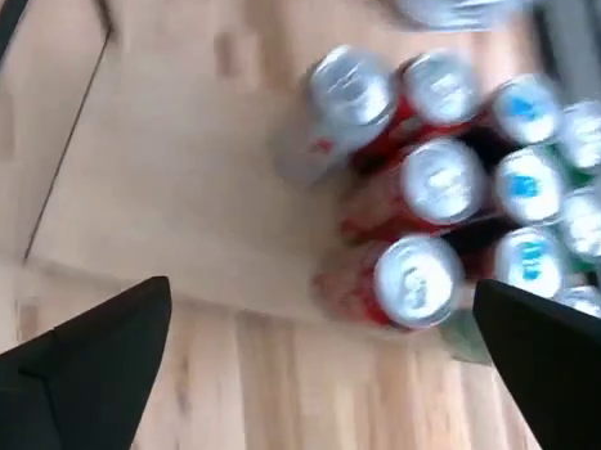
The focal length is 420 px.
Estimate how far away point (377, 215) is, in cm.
30.1
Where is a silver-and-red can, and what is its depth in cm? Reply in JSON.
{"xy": [341, 115], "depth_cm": 25.3}
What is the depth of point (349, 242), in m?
0.37
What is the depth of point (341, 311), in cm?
33.8
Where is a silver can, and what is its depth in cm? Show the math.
Pixel: (530, 179)
Endpoints: (530, 147), (530, 224)
Size in the image = 224 − 147 = 77 px
True size ≈ 5.0 cm
Depth = focal length × true size ÷ size in the image = 420 × 5.0 ÷ 77 = 27.3 cm
